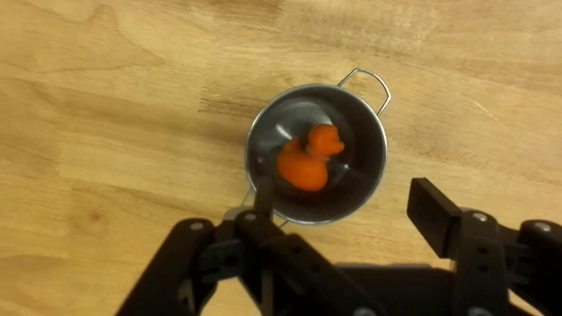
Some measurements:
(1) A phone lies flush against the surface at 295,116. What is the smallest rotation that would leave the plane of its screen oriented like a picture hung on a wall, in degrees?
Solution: 85°
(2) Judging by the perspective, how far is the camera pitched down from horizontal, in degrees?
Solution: 79°
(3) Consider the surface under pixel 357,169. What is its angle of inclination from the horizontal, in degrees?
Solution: 66°
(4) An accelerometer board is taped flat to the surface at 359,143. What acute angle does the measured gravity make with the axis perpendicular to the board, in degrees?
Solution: 63°
